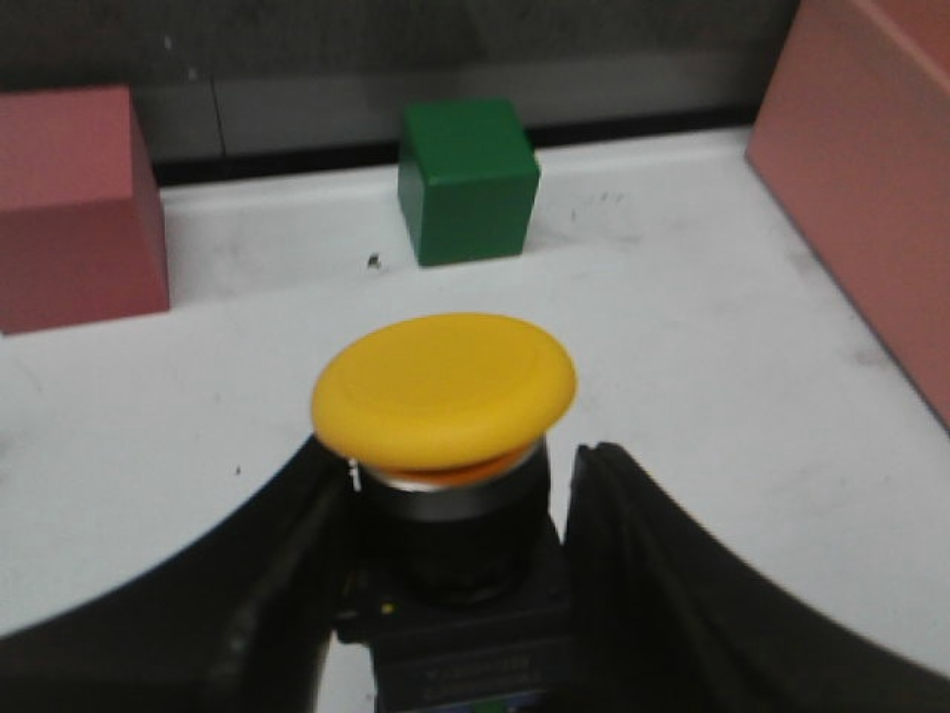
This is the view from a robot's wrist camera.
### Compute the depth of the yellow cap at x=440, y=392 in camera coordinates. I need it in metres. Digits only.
0.101

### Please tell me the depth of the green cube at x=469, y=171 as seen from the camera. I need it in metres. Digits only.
0.290

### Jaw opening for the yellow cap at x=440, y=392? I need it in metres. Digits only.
0.038

